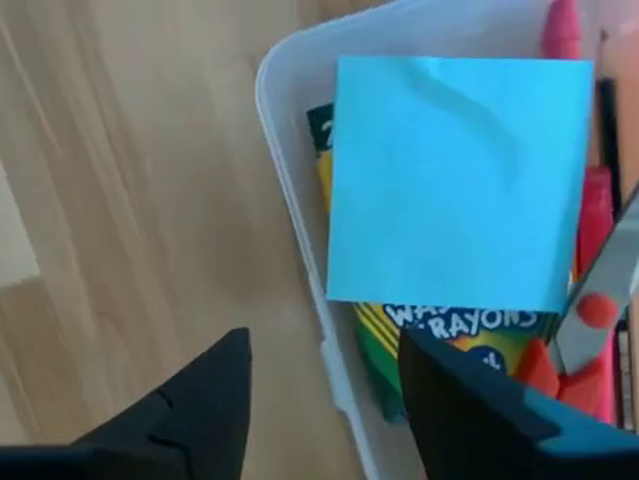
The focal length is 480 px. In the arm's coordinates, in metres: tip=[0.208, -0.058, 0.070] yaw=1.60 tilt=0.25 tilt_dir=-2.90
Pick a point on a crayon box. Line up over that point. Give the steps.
Crayon box: pixel (455, 331)
Spot straight below the gripper: (325, 293)
Error right in the image ≈ 0.043 m
Error up in the image ≈ -0.007 m
Image right, in the arm's axes = (cos(yaw), sin(yaw)) = (cos(1.60), sin(1.60)) = (-0.029, 1.000)
Image up, in the arm's axes = (-sin(yaw), cos(yaw)) = (-1.000, -0.029)
Move = error right · image right + error up · image up = 0.043 · (-0.029, 1.000) + (-0.007) · (-1.000, -0.029) = (0.006, 0.043) m
Target = tip + move = (0.208, -0.058) + (0.006, 0.043) = (0.214, -0.015) m
Length of the move = √(0.006² + 0.043²) = 0.043 m
Lined up to begin with (within 0.02 m)? 0.043 ≥ 0.02, so no
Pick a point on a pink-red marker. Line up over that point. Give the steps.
Pink-red marker: pixel (564, 30)
Spot straight below the gripper: (325, 293)
Error right in the image ≈ 0.081 m
Error up in the image ≈ 0.094 m
Image right, in the arm's axes = (cos(yaw), sin(yaw)) = (cos(1.60), sin(1.60)) = (-0.029, 1.000)
Image up, in the arm's axes = (-sin(yaw), cos(yaw)) = (-1.000, -0.029)
Move = error right · image right + error up · image up = 0.081 · (-0.029, 1.000) + 0.094 · (-1.000, -0.029) = (-0.096, 0.078) m
Target = tip + move = (0.208, -0.058) + (-0.096, 0.078) = (0.112, 0.020) m
Length of the move = √((-0.096)² + 0.078²) = 0.124 m
Lined up to begin with (within 0.02 m)? 0.124 ≥ 0.02, so no
